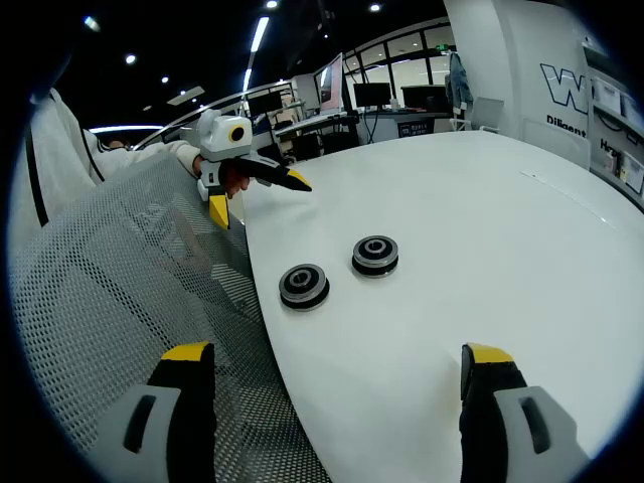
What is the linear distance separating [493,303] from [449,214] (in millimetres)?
119

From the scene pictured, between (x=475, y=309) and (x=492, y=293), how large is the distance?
0.076 ft

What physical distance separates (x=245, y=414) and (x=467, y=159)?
0.471 meters

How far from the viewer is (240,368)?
0.130 m

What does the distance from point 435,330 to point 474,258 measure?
81 millimetres

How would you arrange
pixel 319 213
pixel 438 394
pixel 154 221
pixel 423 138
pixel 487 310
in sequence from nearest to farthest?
pixel 438 394 < pixel 487 310 < pixel 154 221 < pixel 319 213 < pixel 423 138

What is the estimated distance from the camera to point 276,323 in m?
0.160

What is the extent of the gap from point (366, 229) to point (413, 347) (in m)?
0.134

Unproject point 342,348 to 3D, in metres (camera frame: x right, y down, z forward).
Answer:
(0.007, 0.068, 0.133)

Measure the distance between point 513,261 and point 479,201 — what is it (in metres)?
0.105

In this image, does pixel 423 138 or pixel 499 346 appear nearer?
pixel 499 346

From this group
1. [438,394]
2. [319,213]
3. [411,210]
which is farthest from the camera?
[319,213]

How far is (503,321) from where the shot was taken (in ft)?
0.358

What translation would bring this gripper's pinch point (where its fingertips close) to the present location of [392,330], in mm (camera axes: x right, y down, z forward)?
(38, -5, 8)

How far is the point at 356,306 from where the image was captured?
0.156m

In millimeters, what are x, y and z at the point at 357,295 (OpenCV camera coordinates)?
(21, 37, 164)

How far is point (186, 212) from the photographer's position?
0.696 feet

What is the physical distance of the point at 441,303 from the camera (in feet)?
0.454

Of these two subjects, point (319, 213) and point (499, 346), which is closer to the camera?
point (499, 346)

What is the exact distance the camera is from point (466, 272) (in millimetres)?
151

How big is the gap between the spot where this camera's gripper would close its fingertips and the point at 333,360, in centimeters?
1.3

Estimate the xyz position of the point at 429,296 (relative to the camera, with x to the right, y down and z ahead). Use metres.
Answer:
(0.073, 0.037, 0.146)

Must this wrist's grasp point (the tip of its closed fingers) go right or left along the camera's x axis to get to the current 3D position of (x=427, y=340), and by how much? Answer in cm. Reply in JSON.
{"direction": "right", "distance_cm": 5.9}

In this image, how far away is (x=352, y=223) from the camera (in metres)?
0.238

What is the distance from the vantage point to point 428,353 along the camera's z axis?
11.4cm

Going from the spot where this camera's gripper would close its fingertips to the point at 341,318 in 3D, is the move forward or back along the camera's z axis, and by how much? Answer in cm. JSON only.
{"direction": "forward", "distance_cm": 2.6}
